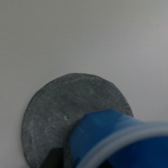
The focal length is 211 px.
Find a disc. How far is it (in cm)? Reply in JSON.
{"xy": [62, 107], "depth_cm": 17.5}
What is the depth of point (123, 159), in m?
0.180
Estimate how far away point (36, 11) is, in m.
0.167
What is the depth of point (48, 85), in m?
0.171
